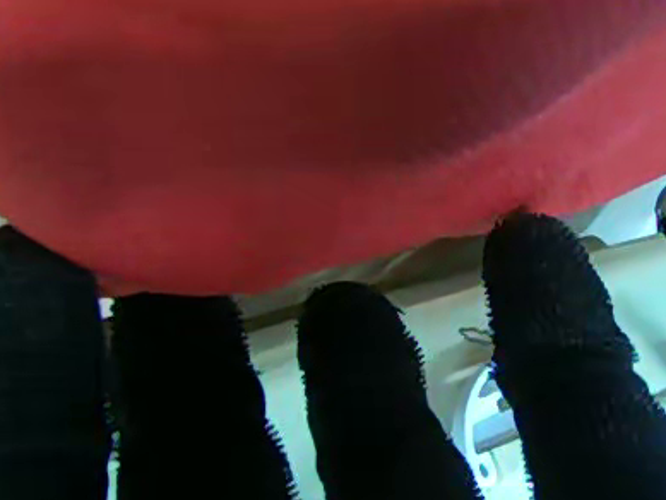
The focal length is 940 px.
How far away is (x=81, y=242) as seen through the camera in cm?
11.0

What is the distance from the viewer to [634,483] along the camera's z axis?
103 millimetres

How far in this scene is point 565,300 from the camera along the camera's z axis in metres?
0.120

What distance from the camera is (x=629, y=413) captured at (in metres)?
0.110

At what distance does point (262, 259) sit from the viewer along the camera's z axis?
122mm

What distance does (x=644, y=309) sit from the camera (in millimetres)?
245
